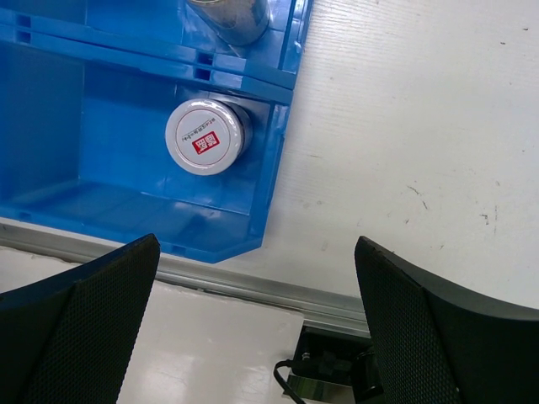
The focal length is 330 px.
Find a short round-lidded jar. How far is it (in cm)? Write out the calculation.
Position in the image: (208, 132)
Endpoints: (208, 98), (208, 174)
Span in the image = 174 - 98 = 76 px
Actual span ≈ 5.9 cm
Depth = focal length * actual span / span in the image = 330 * 5.9 / 76 = 25.6 cm
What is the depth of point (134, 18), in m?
0.330
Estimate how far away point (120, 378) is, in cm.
11.3
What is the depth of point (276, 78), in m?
0.265
